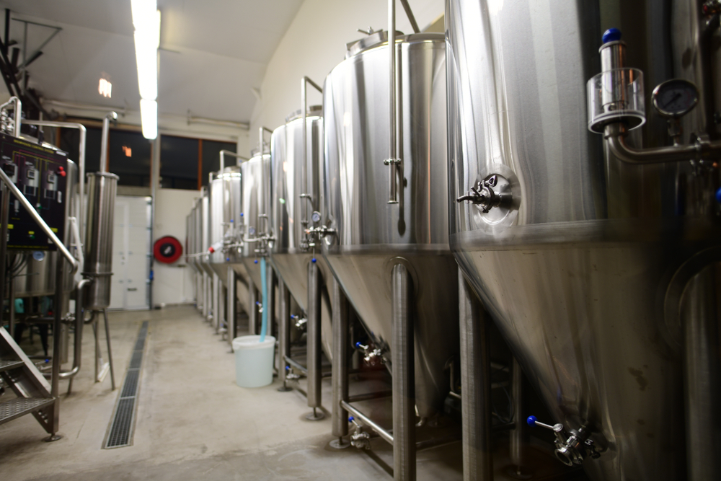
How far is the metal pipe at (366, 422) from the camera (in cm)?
174.2
